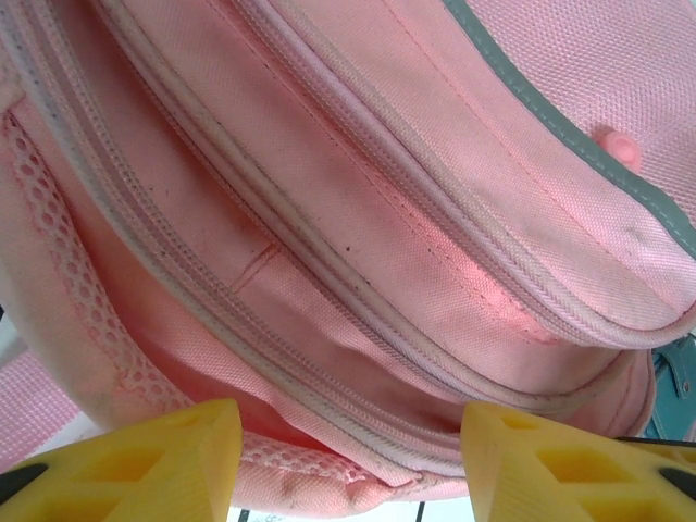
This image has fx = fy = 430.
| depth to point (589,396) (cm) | 15 |
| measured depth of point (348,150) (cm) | 11 |
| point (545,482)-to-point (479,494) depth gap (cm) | 2 |
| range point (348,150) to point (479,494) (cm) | 8 |
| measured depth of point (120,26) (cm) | 10 |
